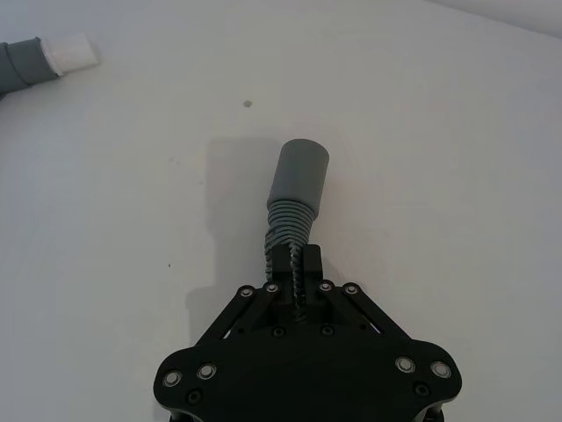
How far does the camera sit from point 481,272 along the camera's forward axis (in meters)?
0.177

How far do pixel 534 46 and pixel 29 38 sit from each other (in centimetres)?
35.1

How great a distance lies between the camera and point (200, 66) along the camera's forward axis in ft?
0.733

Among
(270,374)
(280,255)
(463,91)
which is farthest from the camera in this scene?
(463,91)

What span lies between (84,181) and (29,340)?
0.083m

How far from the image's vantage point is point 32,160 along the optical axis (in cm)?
19.3

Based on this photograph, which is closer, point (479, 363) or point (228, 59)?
point (479, 363)

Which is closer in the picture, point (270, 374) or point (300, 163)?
point (270, 374)

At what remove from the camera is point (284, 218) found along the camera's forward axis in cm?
17.1

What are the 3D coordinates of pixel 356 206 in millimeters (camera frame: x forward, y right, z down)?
(189, 41, -3)

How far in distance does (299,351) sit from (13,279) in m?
0.151

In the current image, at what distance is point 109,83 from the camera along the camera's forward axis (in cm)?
21.7

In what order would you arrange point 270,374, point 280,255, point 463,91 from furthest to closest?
point 463,91 > point 280,255 > point 270,374

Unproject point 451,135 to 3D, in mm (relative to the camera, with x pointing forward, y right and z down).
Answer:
(209, 103, -46)

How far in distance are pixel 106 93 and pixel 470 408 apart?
25.9 centimetres

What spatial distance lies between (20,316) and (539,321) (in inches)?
9.90

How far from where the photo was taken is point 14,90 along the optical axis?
21.1cm

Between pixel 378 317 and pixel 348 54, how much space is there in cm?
17.7

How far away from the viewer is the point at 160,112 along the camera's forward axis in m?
0.208

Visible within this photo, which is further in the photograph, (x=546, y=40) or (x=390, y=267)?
(x=546, y=40)

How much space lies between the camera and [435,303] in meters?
0.170

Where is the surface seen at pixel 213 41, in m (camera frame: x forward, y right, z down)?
(0.232, -0.047, -0.114)

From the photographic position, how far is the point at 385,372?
100 millimetres
